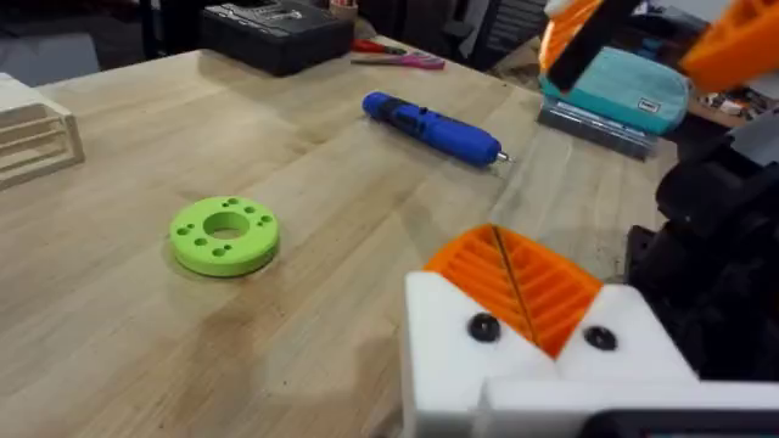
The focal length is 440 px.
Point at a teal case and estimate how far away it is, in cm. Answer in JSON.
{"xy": [633, 90], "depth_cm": 73.9}
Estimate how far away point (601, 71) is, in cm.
75.6
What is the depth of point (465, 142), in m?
0.576
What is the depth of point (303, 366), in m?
0.314
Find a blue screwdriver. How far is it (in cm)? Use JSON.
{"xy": [433, 125], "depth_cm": 59.4}
